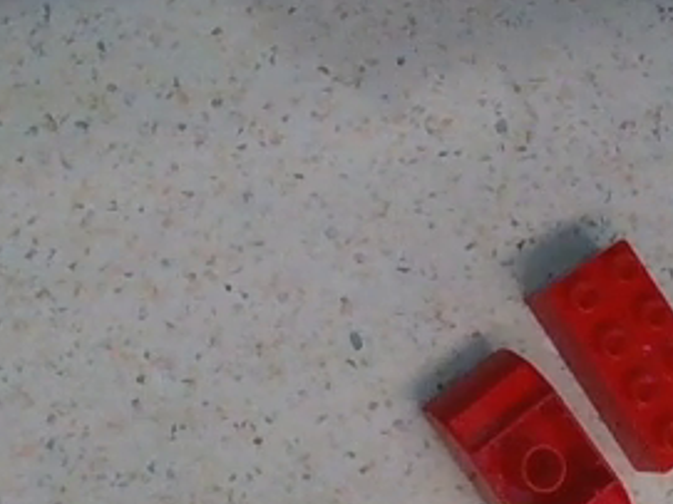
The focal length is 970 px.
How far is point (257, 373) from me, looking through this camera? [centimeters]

28.8

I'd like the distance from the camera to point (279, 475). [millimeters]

284

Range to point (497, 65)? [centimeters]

31.9

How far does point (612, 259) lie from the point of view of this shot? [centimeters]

29.3

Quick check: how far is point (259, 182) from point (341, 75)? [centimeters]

4.5

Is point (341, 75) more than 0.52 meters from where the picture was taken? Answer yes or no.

No

